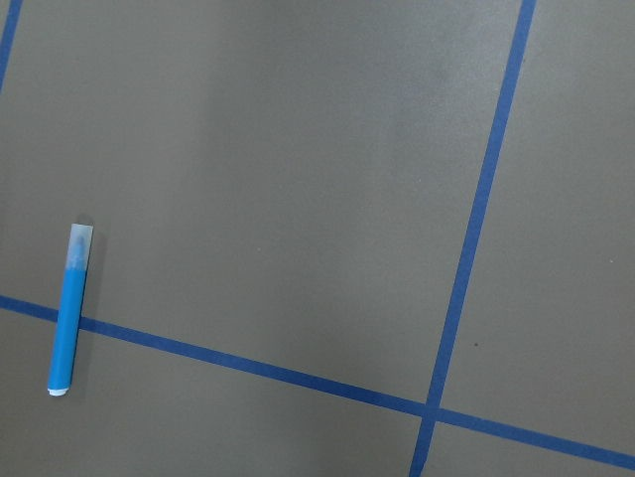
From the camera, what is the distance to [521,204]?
13.45 inches

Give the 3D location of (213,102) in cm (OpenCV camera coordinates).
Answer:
(-8.2, -10.6, 36.1)

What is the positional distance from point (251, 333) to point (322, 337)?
2.17 inches

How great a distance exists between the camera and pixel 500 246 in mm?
342

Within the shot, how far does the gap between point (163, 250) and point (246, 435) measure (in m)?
0.156

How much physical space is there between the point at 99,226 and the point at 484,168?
0.992ft

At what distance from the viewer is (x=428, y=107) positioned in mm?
349

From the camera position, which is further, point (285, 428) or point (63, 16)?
point (63, 16)

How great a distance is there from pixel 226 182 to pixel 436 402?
0.757ft

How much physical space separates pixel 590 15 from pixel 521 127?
10.0 centimetres

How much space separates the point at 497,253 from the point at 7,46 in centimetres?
42.6

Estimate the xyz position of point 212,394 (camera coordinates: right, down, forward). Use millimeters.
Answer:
(-81, 121, 353)

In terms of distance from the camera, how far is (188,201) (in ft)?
1.179

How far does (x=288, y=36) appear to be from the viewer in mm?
358

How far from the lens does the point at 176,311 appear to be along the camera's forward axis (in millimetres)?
357

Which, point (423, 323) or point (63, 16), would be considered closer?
point (423, 323)

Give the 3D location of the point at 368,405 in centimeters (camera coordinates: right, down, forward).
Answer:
(3.8, 12.7, 34.4)

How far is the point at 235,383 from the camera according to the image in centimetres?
35.2

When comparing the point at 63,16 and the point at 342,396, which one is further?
the point at 63,16

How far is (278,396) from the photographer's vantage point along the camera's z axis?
1.146 ft

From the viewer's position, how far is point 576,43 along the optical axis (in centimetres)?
34.3
